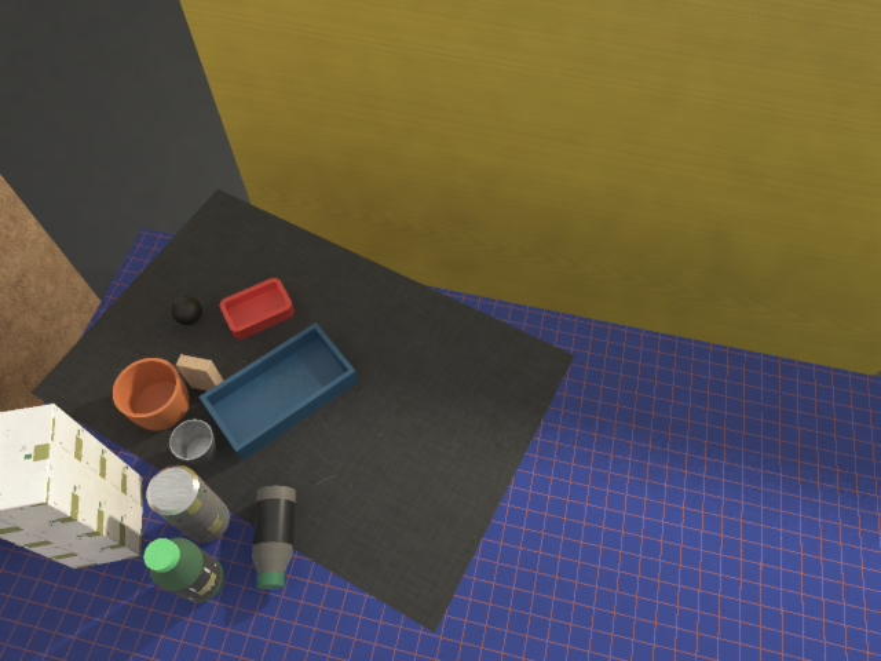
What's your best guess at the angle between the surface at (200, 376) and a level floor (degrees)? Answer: 89
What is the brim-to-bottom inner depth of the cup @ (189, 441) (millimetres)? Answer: 40
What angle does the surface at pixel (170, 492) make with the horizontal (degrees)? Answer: 0
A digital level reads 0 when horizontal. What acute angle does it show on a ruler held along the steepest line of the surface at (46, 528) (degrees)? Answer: 90
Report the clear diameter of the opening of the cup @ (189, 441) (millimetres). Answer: 48
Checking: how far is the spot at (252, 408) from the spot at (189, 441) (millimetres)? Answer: 86
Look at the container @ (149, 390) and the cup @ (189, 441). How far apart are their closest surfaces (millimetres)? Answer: 24
